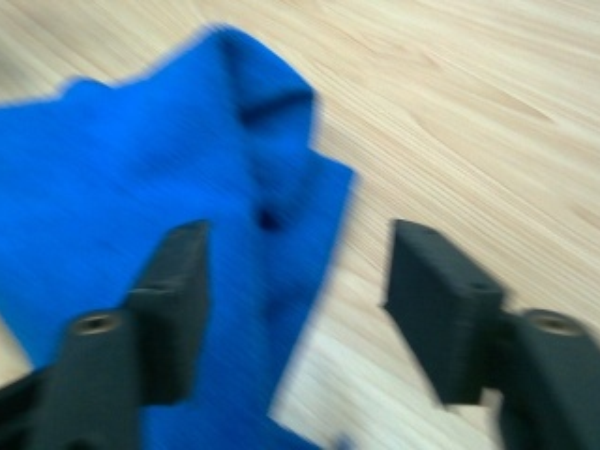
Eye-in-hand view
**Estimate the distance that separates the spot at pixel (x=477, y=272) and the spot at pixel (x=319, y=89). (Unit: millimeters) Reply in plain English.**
My estimate is 196 millimeters.

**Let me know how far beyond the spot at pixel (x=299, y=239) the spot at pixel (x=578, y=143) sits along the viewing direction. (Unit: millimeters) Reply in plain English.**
That's about 52 millimeters.

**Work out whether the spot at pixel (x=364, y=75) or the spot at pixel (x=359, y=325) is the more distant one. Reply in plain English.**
The spot at pixel (x=364, y=75), I'd say.

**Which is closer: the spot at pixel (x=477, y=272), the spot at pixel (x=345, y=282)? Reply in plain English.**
The spot at pixel (x=477, y=272) is closer to the camera.

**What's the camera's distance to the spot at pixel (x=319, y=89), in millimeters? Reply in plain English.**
Estimated at 250 millimeters.

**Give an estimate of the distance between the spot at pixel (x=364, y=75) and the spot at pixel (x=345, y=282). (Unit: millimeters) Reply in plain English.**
Roughly 146 millimeters in a straight line.

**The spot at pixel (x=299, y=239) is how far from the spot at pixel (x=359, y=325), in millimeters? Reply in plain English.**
Roughly 43 millimeters in a straight line.

